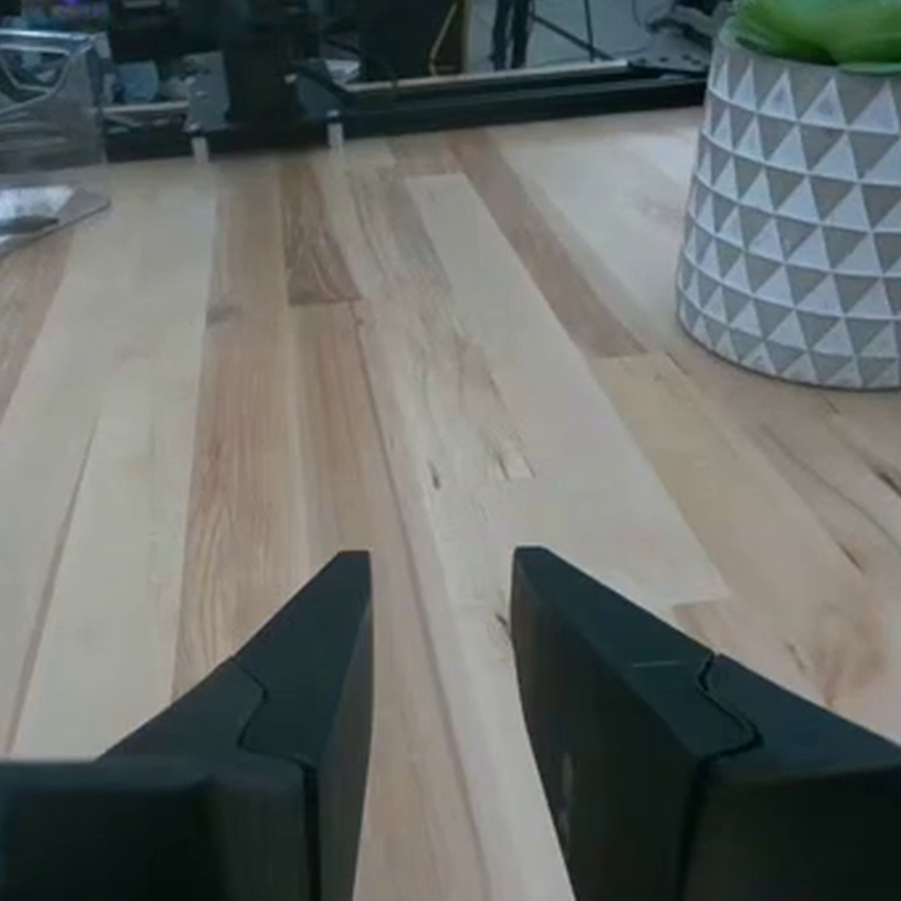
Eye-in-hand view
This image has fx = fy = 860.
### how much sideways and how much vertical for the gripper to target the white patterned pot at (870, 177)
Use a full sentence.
The horizontal and vertical correction to target the white patterned pot is 17.3 centimetres to the right and 3.3 centimetres up.

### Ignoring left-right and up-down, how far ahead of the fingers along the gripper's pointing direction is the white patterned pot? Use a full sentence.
The axial distance from the jaws to the white patterned pot is 22.4 centimetres.

